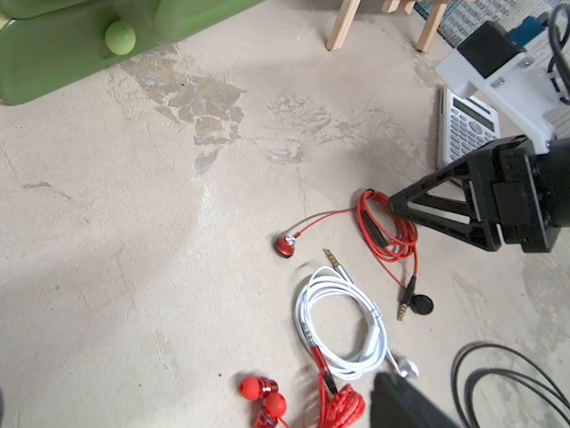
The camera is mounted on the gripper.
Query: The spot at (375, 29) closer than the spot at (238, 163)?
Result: No
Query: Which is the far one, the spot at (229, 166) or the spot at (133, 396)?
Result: The spot at (229, 166)
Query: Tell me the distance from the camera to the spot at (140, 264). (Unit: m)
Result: 0.246 meters
